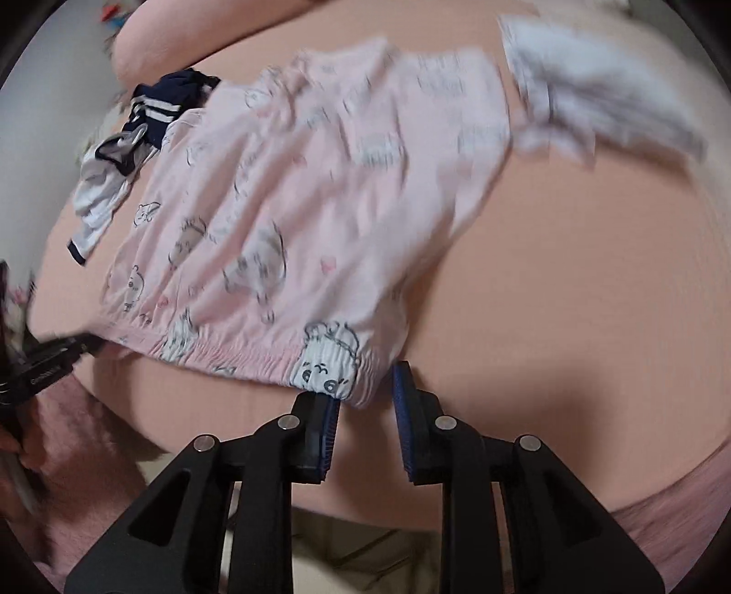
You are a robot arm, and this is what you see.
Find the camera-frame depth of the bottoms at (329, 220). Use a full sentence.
The camera sees the bottoms at (329, 220) at a depth of 15.2 cm.
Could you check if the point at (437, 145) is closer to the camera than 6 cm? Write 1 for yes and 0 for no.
0
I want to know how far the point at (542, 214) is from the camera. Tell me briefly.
The depth at the point at (542, 214) is 12.6 cm.
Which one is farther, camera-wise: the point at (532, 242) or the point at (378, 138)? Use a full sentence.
Comparing how far the point at (532, 242) and the point at (378, 138) are from the camera, the farther is the point at (378, 138).
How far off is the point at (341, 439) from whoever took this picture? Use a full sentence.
The distance from the camera to the point at (341, 439) is 11.9 cm.
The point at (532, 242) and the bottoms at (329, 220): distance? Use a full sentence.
As the crow flies, the point at (532, 242) to the bottoms at (329, 220) is 10.9 cm.
